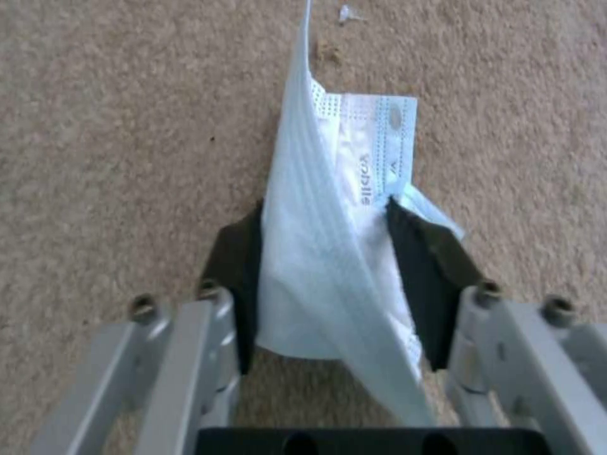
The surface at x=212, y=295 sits 8.1 cm from the camera.
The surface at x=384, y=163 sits 15.6 cm from the camera.
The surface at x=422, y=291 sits 10.3 cm from the camera.
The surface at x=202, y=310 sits 7.4 cm from the camera.
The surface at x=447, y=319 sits 8.8 cm from the camera.
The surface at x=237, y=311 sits 8.5 cm from the camera.
